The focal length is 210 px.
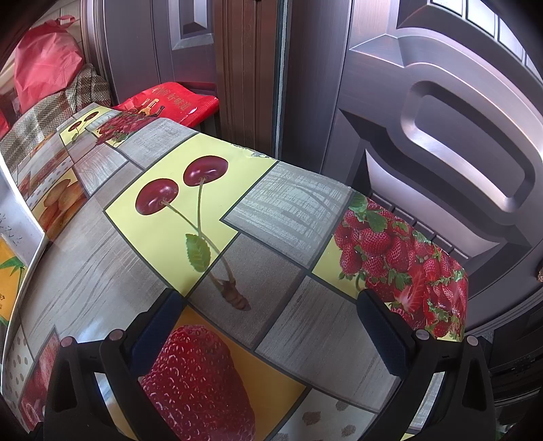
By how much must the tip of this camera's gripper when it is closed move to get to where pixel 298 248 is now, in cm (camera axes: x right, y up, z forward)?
(1.7, 2.5, -0.3)

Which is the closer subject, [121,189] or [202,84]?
[121,189]

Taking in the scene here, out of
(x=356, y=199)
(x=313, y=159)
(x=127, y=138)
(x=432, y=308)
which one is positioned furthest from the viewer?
(x=313, y=159)

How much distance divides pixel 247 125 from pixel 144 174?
8.31 inches

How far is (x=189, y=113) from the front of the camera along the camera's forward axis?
45.9 cm

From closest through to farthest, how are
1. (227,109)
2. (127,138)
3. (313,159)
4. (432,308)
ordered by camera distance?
(432,308) → (127,138) → (227,109) → (313,159)

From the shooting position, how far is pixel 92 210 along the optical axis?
14.5 centimetres

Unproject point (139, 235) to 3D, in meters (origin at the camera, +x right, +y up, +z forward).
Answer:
(-0.094, -0.004, 0.132)

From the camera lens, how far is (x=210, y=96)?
1.547ft

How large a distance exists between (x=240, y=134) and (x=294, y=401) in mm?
375

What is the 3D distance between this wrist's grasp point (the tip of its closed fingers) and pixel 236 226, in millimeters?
46

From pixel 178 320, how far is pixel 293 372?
69 mm

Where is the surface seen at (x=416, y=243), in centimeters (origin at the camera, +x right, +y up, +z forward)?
(10.9, -1.0, 12.6)

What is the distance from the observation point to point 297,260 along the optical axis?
0.123 metres

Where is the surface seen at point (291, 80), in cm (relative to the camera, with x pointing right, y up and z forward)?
(4.3, 28.9, 32.8)

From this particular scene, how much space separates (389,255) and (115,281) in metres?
0.185

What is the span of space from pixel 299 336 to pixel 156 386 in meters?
0.086

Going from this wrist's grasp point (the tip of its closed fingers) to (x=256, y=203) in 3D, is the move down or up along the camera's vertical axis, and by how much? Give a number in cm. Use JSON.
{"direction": "up", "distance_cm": 5.5}

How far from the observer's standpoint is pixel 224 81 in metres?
0.268

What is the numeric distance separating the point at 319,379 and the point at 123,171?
23.8cm

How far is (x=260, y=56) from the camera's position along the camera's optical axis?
210 millimetres

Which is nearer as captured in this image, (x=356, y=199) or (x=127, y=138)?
(x=356, y=199)

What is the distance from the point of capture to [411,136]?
0.879ft

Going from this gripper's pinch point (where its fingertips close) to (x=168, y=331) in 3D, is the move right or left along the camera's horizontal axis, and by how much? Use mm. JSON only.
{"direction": "left", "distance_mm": 50}

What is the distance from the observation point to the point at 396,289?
110mm

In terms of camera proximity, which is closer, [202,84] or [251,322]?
[251,322]

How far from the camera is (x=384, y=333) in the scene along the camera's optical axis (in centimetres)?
7.5
